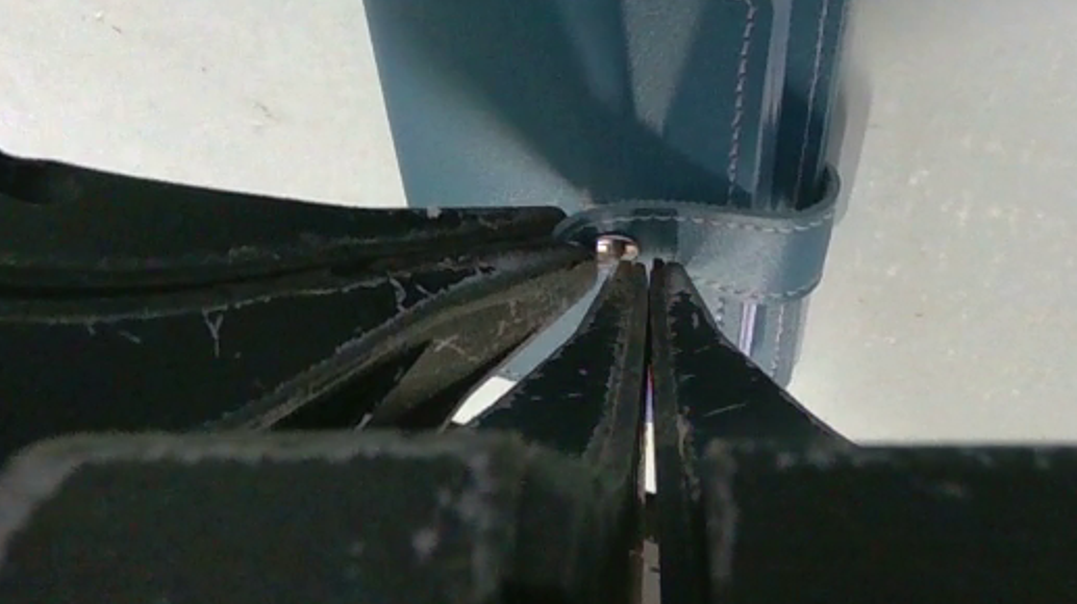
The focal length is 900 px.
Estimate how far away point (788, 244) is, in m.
0.146
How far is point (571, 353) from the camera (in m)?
0.103
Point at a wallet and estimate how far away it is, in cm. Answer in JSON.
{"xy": [605, 32], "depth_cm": 13.5}
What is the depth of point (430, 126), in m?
0.155
